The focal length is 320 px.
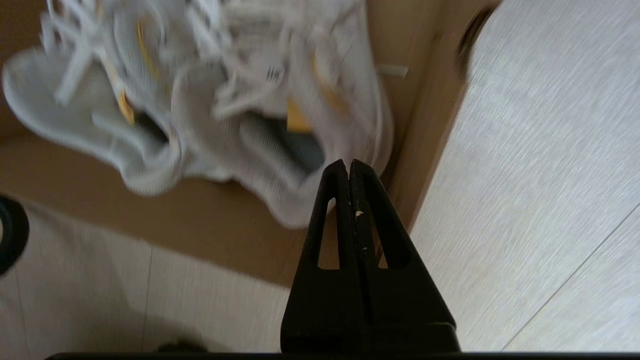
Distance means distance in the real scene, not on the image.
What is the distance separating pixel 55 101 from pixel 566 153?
0.336 metres

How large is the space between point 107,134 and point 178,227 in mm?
75

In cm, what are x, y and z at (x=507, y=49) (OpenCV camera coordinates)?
(12.1, -8.5, 20.5)

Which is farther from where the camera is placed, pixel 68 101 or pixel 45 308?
pixel 45 308

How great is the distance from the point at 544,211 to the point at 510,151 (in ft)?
0.193

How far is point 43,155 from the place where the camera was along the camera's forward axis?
23.6cm

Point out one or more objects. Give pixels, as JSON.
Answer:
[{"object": "box wall", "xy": [425, 150]}]

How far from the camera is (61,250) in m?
0.403

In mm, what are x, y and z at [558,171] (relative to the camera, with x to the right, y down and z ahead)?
(173, -7, 231)

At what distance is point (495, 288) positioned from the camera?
0.941ft

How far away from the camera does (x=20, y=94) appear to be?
0.592 feet

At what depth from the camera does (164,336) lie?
1.425ft

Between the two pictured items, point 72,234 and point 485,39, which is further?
point 72,234

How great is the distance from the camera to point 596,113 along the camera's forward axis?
20.9 centimetres

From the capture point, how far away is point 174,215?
0.219 m

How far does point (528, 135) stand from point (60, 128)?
0.304 meters

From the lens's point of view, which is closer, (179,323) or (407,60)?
(407,60)

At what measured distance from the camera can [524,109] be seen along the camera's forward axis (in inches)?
8.58
